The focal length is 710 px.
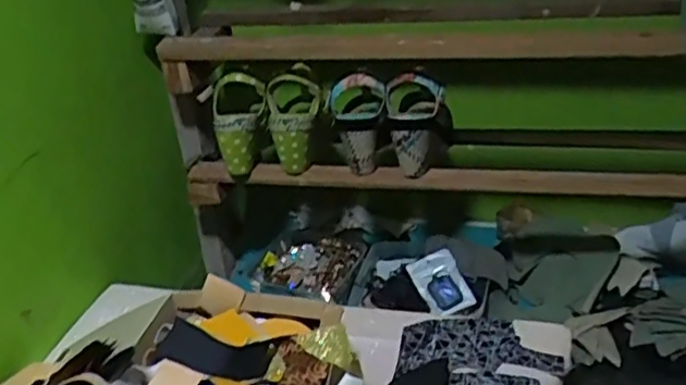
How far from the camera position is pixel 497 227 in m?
1.28

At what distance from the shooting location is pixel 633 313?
3.320 ft

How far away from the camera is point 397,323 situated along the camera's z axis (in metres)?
0.88

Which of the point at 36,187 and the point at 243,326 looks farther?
the point at 36,187

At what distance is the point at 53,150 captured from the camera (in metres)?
0.92

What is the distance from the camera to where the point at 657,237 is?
115.5 cm

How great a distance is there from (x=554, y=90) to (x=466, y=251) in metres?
0.28

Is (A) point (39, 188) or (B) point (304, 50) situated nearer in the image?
(A) point (39, 188)

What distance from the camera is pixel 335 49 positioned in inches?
38.04

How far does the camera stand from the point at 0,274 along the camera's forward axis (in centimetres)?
79.2

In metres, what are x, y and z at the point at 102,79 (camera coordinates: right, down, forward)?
(-0.319, -0.150, 0.951)

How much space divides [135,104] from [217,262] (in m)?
0.32

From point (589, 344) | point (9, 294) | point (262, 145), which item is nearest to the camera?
point (9, 294)

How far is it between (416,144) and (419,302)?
0.26m

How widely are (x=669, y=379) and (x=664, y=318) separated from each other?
0.11m

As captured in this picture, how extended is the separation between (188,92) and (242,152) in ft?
0.36

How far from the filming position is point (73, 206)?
936 mm

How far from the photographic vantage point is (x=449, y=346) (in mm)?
822

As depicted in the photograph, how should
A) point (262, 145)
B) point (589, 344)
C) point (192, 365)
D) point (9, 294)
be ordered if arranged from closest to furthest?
point (192, 365) < point (9, 294) < point (589, 344) < point (262, 145)

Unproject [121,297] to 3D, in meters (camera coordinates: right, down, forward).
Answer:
(-0.290, 0.137, 0.934)

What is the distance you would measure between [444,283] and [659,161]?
34.4 centimetres

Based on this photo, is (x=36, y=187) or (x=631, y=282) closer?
(x=36, y=187)

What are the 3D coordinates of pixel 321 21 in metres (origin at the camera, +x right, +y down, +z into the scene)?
(-0.028, -0.228, 0.950)
